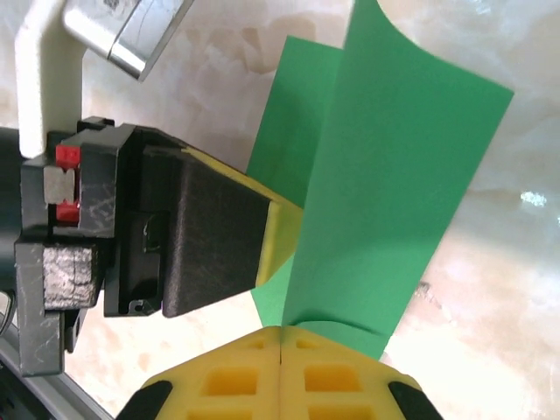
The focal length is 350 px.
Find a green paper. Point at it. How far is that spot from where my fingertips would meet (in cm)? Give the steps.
Where the fingertips would meet: at (282, 343), depth ≈ 9.3 cm
Green paper: at (413, 120), depth ≈ 13.1 cm
Ahead = object depth - fingertip depth = 13.1 - 9.3 = 3.8 cm
Right of the fingertips ≈ 5.0 cm
Down from the fingertips ≈ -7.1 cm
Straight-line distance = √(ahead² + right² + down²) = √(3.8² + 5.0² + (-7.1)²) = 9.5 cm
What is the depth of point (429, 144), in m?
0.13
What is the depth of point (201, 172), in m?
0.11
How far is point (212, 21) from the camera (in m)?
0.17
